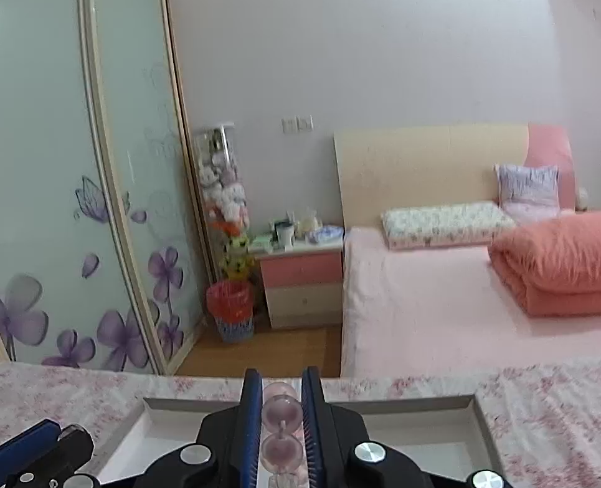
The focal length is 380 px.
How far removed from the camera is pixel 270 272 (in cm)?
203.2

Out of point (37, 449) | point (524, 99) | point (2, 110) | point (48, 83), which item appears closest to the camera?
point (37, 449)

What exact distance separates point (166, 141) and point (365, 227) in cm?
122.1

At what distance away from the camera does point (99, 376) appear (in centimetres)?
45.6

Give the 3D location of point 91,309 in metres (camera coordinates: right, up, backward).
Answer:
(-0.796, -0.234, -1.296)

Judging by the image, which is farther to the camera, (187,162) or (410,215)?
(187,162)

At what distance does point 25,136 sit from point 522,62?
100.03 inches

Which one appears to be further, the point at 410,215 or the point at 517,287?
the point at 410,215

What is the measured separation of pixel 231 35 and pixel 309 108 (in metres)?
0.673

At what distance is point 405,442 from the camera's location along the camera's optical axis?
29.1cm

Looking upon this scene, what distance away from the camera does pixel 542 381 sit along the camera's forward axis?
33.1cm

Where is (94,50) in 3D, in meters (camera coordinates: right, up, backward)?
(-0.855, 0.851, -1.318)

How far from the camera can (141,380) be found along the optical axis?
44.1 centimetres

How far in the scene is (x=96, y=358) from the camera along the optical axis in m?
1.279

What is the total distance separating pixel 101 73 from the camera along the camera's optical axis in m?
1.393

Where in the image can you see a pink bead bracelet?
(283, 464)

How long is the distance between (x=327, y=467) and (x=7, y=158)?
4.281 ft

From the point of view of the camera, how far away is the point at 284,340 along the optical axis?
199.3 centimetres
